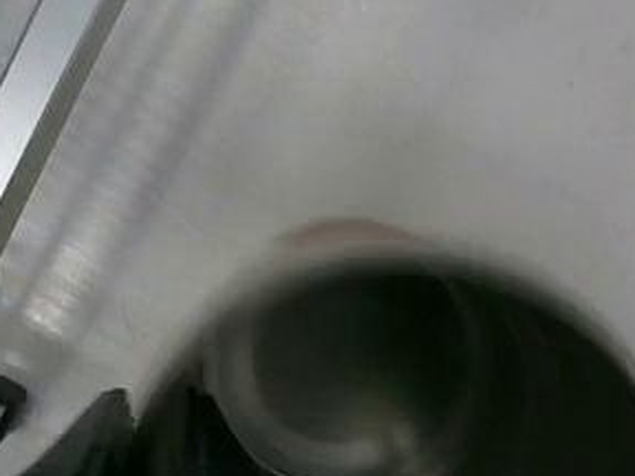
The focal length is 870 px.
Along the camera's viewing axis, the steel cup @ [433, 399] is 7.0 inches out.
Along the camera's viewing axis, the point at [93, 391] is 7.9 inches out.
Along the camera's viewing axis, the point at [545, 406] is 6.3 inches out.
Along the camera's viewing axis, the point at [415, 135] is 7.8 inches out.
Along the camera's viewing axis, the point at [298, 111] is 7.7 inches out.
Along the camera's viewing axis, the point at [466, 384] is 6.9 inches out.
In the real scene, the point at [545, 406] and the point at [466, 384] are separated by 0.7 inches, point to point.
